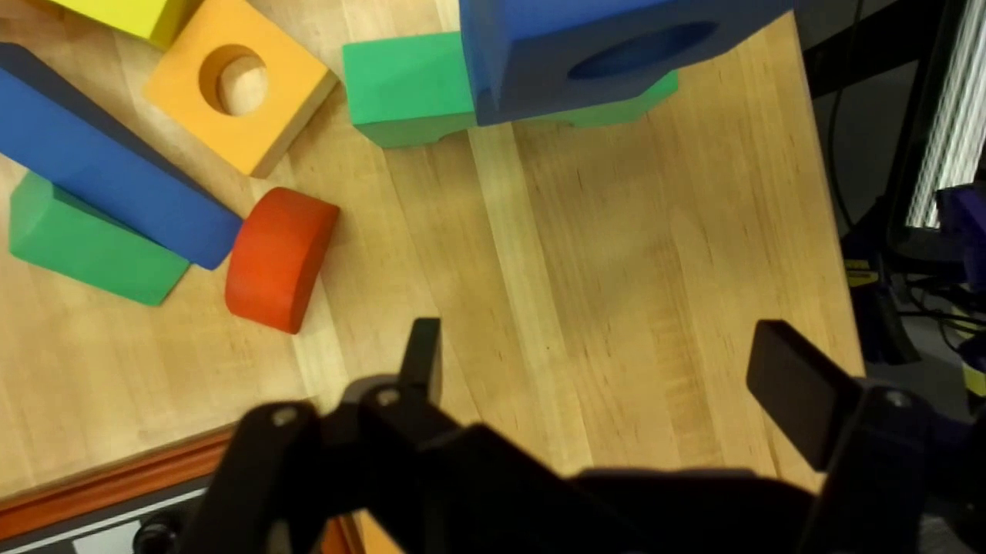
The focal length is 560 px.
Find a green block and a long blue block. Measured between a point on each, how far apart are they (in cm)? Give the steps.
Green block: at (70, 239), depth ≈ 28.9 cm
Long blue block: at (63, 137), depth ≈ 28.0 cm
Difference in the image plane ≈ 5.0 cm
Depth difference = 28.9 - 28.0 = 0.9 cm
Distance = sqrt(difference in the image plane^2 + depth difference^2) = sqrt(5.0^2 + 0.9^2) = 5.1 cm
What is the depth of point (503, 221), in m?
0.337
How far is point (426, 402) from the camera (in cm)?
11.2
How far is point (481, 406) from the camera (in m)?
0.346
